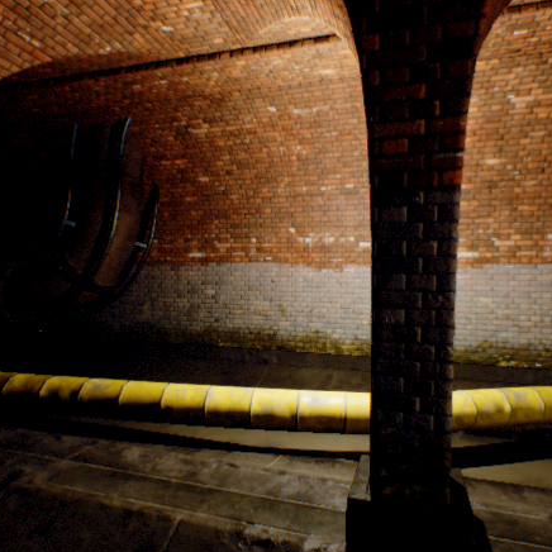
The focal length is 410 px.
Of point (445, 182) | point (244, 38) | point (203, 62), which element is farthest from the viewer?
point (203, 62)

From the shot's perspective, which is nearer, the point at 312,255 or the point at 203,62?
the point at 203,62

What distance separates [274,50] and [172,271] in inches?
190

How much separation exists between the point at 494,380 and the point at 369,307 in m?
2.29

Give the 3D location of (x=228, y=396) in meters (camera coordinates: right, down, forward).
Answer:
(-0.50, 1.29, 4.31)

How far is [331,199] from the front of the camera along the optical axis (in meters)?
7.22

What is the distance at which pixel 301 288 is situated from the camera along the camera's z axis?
7.52 m

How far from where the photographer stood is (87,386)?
15.1ft

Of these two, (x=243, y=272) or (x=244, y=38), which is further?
(x=243, y=272)

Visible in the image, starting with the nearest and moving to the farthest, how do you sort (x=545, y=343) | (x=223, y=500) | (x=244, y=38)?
(x=223, y=500) → (x=244, y=38) → (x=545, y=343)

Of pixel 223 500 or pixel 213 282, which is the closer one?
pixel 223 500

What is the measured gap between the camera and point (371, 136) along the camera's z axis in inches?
88.0

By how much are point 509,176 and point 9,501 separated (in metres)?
7.10

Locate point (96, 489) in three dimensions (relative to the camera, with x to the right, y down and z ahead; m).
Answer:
(-1.16, 1.39, 2.66)

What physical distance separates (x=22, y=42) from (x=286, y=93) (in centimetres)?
332

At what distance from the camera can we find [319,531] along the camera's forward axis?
2.21 metres

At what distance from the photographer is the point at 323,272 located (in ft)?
24.3

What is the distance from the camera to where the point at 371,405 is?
7.24ft

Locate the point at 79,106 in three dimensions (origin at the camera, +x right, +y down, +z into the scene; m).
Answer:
(-3.20, -2.76, 6.79)

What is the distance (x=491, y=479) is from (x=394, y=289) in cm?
300

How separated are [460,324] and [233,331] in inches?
162

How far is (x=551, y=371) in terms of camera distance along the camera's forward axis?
6.07 metres

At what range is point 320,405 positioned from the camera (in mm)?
4155
